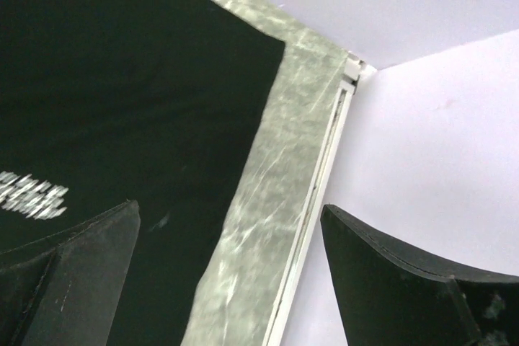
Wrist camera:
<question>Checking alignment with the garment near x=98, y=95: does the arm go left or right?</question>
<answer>left</answer>
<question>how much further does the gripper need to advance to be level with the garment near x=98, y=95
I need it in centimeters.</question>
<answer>14.0</answer>
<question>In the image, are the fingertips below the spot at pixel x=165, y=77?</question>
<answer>yes</answer>
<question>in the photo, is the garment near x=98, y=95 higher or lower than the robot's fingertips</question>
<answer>higher</answer>
